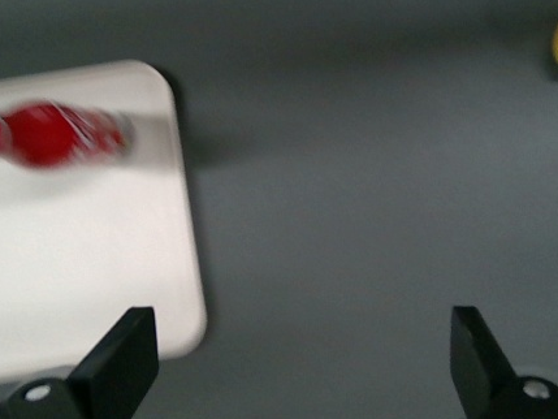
how much do we translate the arm in the plane perpendicular to the gripper's axis to target the bottle
I need it in cm. Positive means right and up.
[-18.3, 3.7]
What's the forward offset of the bottle from the fingertips along the tool axis (cm)?
18.0
